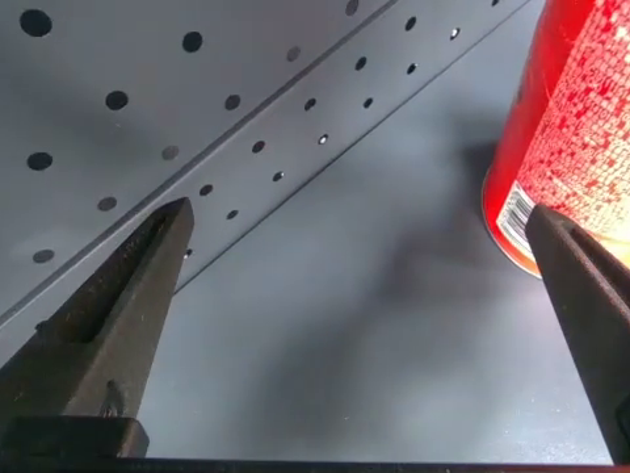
Operator: From the viewpoint of this shot, is the spot at pixel (55, 275) under 6.4 cm away? Answer yes or no.
Robot: no
Operator: camera distance: the spot at pixel (545, 418) less than the spot at pixel (423, 133)? Answer yes or no.
Robot: yes
Operator: Can you measure the spot at pixel (365, 335) to the spot at pixel (545, 418)? I need it in centimetres. Reply in plain English.
Robot: Measured in 3D, the distance from the spot at pixel (365, 335) to the spot at pixel (545, 418) is 6.6 cm.
Operator: what's the real distance the spot at pixel (423, 133) to the spot at pixel (244, 86)
I need it in centimetres. Reply in plain English.
Robot: The 3D distance between the spot at pixel (423, 133) and the spot at pixel (244, 86) comes to 8.3 cm.
Operator: how far away is the spot at pixel (499, 113) from the camera in this shot
I need it in centimetres. Reply in plain English.
Robot: From where the picture was taken, the spot at pixel (499, 113) is about 18.3 cm away.
Operator: At what distance from the camera does the spot at pixel (244, 86) appear? I need it in centimetres. Reply in plain English.
Robot: The distance from the camera to the spot at pixel (244, 86) is 14.5 cm.
